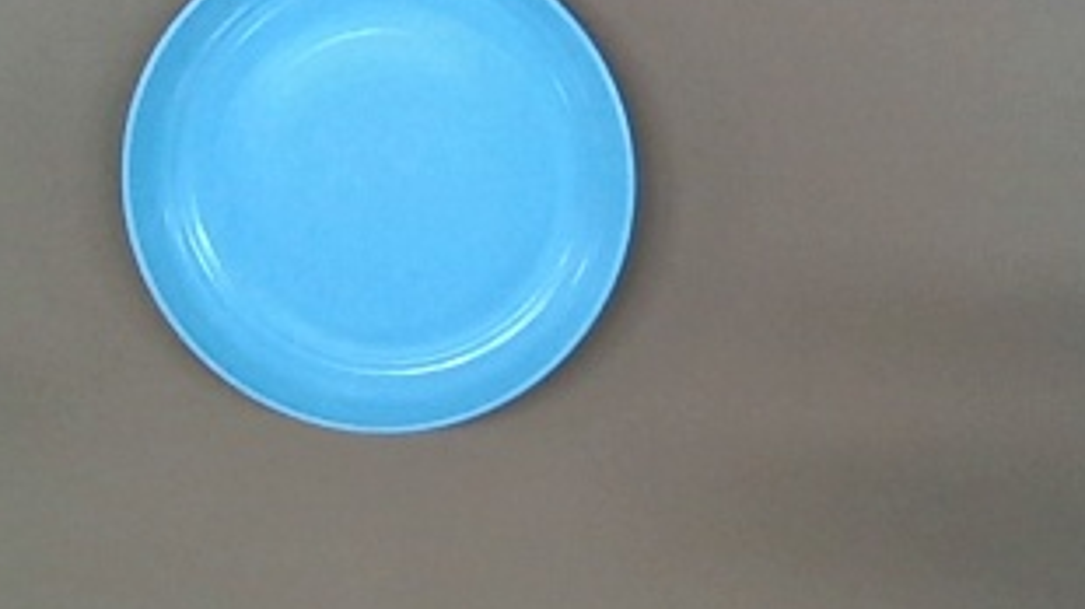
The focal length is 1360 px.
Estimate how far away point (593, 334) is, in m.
0.555
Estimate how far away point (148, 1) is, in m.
0.538
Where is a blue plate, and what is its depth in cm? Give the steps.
Pixel: (379, 138)
Opposite edges: (124, 180), (635, 180)
Apparent size = 635 − 124 = 511 px
Physical size ≈ 19.9 cm
Depth = focal length × physical size / apparent size = 1360 × 19.9 / 511 = 53.0 cm
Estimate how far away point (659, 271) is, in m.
0.551
